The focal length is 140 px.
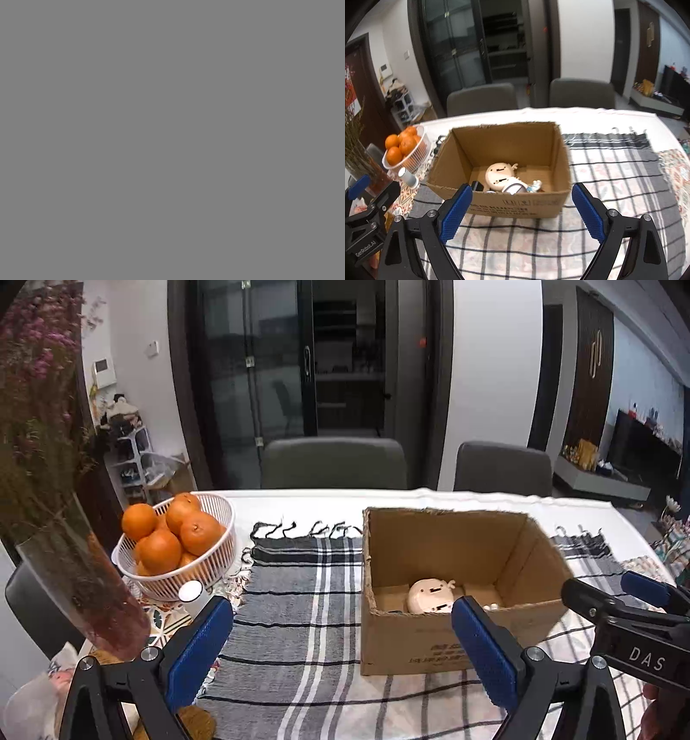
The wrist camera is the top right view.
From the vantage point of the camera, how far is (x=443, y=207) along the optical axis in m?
0.074

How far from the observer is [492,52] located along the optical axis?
2740 millimetres

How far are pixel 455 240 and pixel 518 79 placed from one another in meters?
3.292

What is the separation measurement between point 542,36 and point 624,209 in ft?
5.126

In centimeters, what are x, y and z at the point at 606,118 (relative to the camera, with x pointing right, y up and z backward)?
(38.2, 9.7, -49.8)

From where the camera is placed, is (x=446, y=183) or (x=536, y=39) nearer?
(x=446, y=183)

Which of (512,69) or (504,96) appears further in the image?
(512,69)

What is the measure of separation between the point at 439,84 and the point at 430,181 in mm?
1679

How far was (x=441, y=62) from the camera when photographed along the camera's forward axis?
122.5cm

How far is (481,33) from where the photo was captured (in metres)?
1.018

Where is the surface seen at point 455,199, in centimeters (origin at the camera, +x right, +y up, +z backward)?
(-4.5, -4.2, -8.4)

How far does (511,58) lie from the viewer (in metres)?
2.743

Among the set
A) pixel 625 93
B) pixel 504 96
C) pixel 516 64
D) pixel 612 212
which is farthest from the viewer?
pixel 516 64

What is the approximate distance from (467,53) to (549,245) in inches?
63.57

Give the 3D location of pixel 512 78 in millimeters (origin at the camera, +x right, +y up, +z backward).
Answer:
(-133, 1506, -3076)

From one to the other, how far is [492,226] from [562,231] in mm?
153

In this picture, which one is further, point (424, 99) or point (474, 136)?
point (424, 99)

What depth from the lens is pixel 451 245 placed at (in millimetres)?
217

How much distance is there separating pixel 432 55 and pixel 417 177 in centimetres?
151.0

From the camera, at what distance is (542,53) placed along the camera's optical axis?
1.260m

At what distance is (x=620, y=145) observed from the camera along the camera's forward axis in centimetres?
37.8

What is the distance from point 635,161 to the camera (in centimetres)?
31.7

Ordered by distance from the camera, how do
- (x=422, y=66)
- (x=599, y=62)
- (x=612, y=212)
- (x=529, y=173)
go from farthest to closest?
1. (x=422, y=66)
2. (x=599, y=62)
3. (x=529, y=173)
4. (x=612, y=212)
